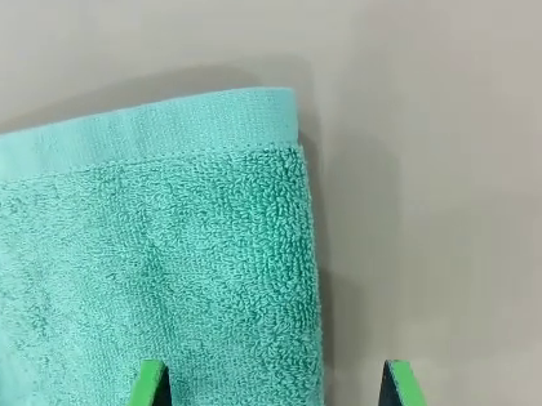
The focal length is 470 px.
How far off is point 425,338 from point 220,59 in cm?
12.5

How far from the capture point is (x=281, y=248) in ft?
0.45

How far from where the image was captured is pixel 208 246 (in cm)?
14.0

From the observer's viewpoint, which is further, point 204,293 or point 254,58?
point 254,58

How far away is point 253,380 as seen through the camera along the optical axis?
0.461 feet

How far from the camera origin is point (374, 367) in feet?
0.54

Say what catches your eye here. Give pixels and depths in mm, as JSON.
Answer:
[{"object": "folded mint-green towel", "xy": [129, 299], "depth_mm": 148}]

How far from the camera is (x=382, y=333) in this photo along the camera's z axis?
162mm

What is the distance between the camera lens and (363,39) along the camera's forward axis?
0.509 feet

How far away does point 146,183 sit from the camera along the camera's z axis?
142 millimetres

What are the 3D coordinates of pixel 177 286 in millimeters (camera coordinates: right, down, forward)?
(-30, 26, 144)

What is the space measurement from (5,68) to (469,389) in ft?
0.77

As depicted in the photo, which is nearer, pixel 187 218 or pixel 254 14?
pixel 187 218

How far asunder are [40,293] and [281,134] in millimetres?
107

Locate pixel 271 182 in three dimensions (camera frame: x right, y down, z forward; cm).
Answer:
(0.0, -0.6, 13.8)

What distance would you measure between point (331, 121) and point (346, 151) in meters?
0.01

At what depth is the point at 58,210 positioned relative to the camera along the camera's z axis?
152 mm
